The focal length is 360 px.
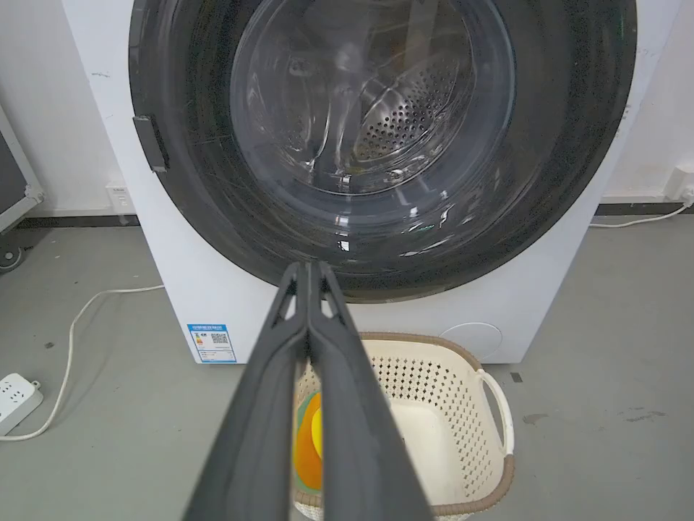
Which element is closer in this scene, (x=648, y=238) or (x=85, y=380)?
(x=85, y=380)

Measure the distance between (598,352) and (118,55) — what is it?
925 mm

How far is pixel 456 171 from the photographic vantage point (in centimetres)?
45.5

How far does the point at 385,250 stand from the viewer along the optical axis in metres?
0.463

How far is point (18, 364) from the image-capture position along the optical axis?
2.260ft

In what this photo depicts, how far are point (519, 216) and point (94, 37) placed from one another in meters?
0.498

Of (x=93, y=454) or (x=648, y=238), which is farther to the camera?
(x=648, y=238)

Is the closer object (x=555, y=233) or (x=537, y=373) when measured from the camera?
(x=555, y=233)

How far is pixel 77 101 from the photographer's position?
85.7 cm

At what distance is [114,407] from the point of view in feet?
2.038

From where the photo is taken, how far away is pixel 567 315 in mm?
808

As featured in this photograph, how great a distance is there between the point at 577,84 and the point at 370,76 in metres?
0.204

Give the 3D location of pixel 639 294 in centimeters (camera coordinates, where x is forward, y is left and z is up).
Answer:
(85.5, -67.8, -8.0)

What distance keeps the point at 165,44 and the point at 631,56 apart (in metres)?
0.427

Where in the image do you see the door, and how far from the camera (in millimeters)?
(206,195), 407 millimeters

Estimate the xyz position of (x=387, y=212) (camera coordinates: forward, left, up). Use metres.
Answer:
(0.491, -0.053, 0.066)

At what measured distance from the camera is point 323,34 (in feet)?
1.182

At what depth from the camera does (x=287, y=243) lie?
455mm
